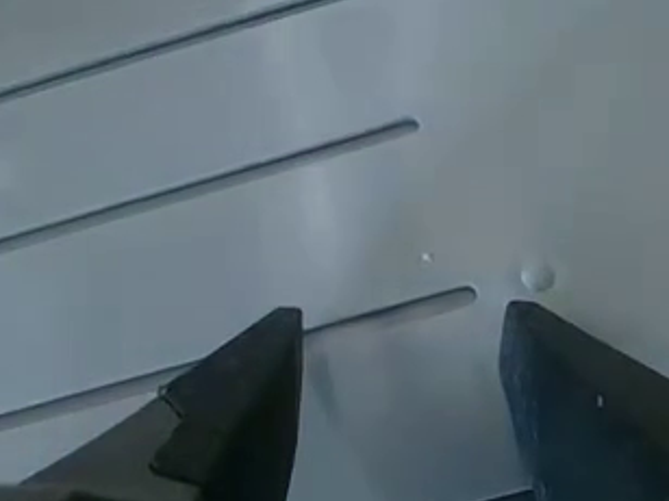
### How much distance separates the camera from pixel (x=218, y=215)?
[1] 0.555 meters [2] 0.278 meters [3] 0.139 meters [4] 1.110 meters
[3]

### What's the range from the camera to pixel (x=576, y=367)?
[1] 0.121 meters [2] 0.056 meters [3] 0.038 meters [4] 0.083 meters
[4]

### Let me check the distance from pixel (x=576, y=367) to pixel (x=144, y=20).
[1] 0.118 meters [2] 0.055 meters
[1]

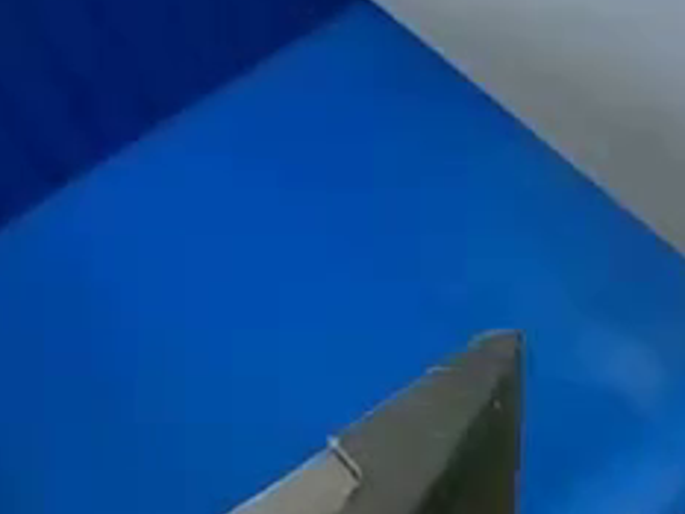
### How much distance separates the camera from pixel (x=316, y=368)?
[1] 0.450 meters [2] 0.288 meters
[1]

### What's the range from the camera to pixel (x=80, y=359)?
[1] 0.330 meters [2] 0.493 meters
[2]

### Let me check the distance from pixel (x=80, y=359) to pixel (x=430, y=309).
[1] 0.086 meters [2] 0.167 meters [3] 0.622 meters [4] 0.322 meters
[2]

